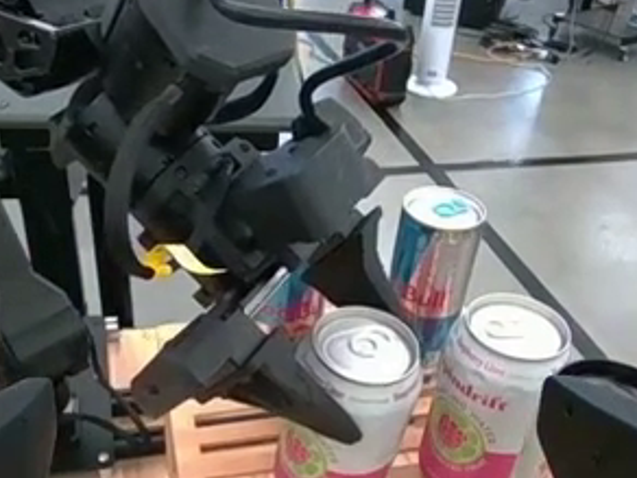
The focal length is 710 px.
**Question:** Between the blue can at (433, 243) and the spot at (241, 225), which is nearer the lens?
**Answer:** the spot at (241, 225)

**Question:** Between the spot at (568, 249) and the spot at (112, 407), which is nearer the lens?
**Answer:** the spot at (112, 407)

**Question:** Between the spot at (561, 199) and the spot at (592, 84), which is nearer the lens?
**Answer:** the spot at (561, 199)

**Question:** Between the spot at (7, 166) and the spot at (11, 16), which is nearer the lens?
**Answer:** the spot at (11, 16)

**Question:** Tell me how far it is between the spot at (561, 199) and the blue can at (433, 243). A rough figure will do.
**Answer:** 263 cm

